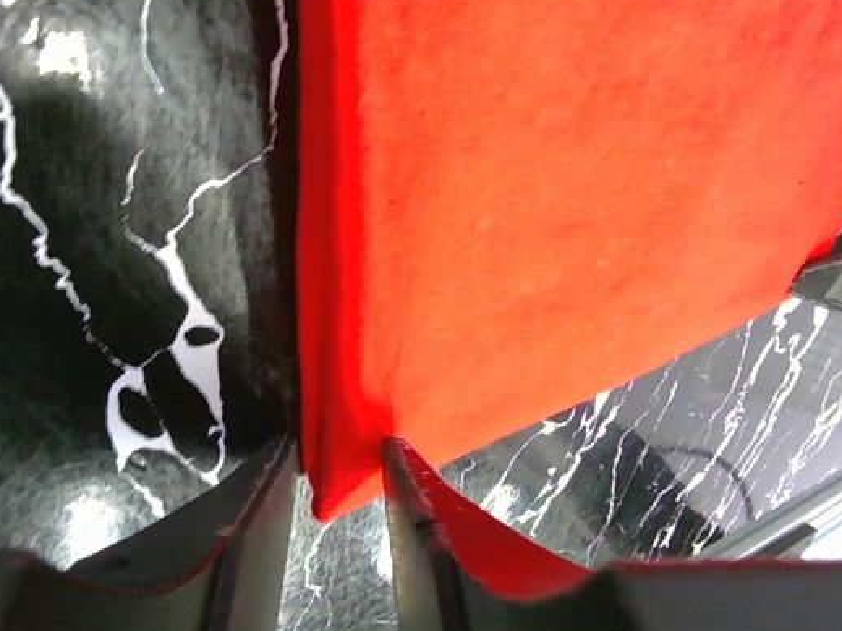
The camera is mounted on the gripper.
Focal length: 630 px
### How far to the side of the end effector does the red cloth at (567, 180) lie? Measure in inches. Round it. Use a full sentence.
To line the gripper up with the red cloth at (567, 180), it needs to move 2 in right.

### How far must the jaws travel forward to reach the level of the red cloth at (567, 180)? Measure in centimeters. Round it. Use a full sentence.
Moving straight along its axis, the tool tip reaches the level of the red cloth at (567, 180) after 5 cm.

